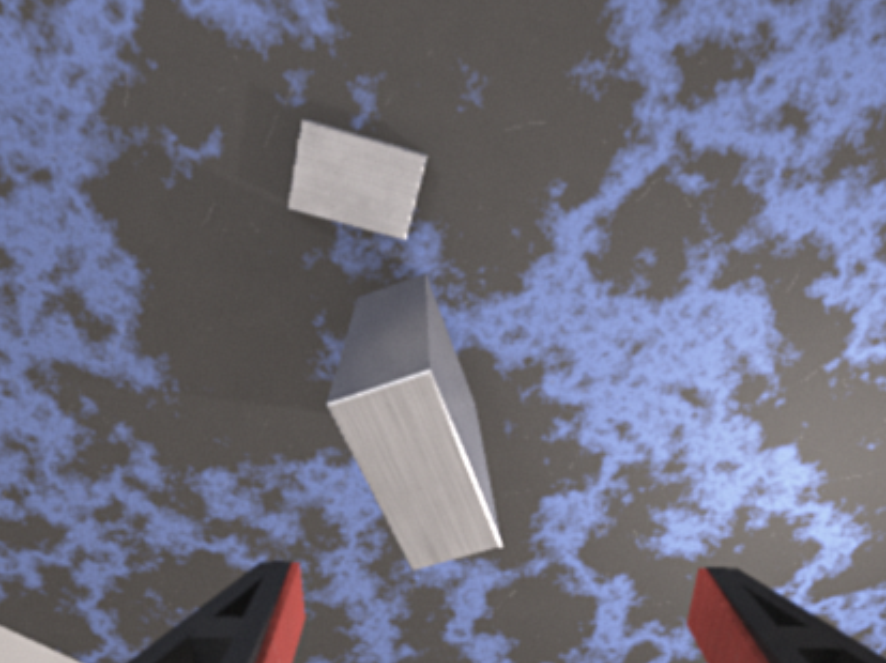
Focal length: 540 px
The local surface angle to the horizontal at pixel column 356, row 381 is 90 degrees.
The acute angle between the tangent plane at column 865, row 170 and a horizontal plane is 0 degrees.
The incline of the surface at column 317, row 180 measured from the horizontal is 0 degrees.
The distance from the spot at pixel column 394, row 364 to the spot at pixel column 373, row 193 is 15cm.
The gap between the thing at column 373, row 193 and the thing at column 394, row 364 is 3cm.
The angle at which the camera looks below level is 67 degrees.
